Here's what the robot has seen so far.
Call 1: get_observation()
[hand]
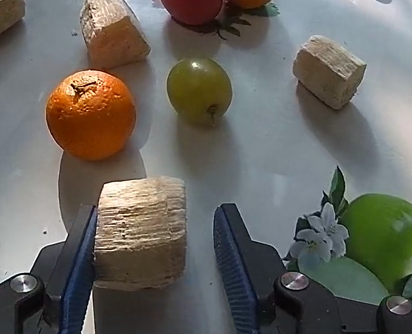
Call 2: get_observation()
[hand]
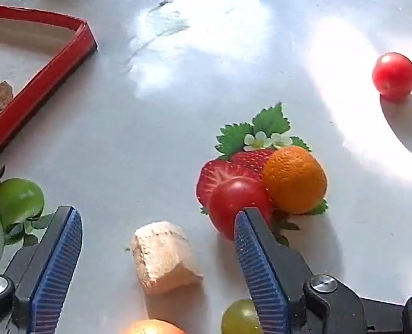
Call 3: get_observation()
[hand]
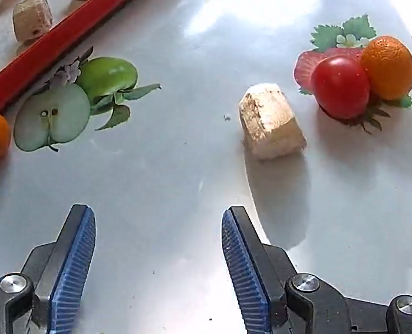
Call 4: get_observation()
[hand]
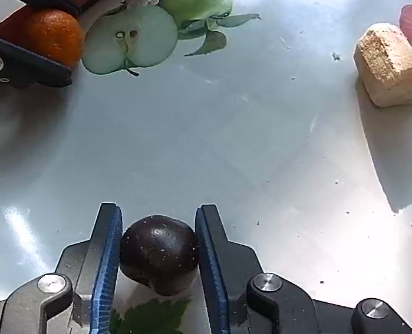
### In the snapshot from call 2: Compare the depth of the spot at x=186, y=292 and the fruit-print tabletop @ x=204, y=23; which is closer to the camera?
Of the spot at x=186, y=292 and the fruit-print tabletop @ x=204, y=23, the camera is closer to the spot at x=186, y=292.

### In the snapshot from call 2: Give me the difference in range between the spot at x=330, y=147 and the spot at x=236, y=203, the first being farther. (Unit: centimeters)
Compared with the spot at x=236, y=203, the spot at x=330, y=147 is farther from the lens by 3.9 centimetres.

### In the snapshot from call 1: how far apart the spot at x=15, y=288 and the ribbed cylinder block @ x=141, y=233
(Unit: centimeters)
A string stretched from the spot at x=15, y=288 to the ribbed cylinder block @ x=141, y=233 would measure 4.0 centimetres.

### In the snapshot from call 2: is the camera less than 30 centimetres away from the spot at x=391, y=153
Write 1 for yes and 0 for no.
1

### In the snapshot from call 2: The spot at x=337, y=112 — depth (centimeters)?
Relative to the camera, the spot at x=337, y=112 sits at a depth of 22.6 centimetres.

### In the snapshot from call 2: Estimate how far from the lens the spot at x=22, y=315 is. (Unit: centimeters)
Relative to the camera, the spot at x=22, y=315 sits at a depth of 7.0 centimetres.

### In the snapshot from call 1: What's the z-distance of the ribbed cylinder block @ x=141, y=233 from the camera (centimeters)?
The ribbed cylinder block @ x=141, y=233 sits 10.2 centimetres from the camera.

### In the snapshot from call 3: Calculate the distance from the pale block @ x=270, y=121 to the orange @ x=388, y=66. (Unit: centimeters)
Measured point to point, the pale block @ x=270, y=121 and the orange @ x=388, y=66 are 7.5 centimetres apart.

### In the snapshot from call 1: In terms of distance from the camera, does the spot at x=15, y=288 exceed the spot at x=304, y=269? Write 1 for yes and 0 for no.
0

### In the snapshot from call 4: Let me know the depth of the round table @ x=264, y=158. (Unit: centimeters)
Looking through the camera, the round table @ x=264, y=158 is about 15.2 centimetres away.

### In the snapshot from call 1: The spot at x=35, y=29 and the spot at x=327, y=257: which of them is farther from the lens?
Depth comparison of the spot at x=35, y=29 and the spot at x=327, y=257: the farther is the spot at x=35, y=29.

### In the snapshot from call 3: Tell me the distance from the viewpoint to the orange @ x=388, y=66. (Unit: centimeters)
The orange @ x=388, y=66 has a depth from the camera of 16.9 centimetres.

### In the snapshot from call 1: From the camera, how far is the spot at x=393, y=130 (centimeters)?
The estimated depth of the spot at x=393, y=130 from the camera is 15.3 centimetres.

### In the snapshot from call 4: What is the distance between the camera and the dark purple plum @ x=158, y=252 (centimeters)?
In camera coordinates, the dark purple plum @ x=158, y=252 has a depth of 11.2 centimetres.

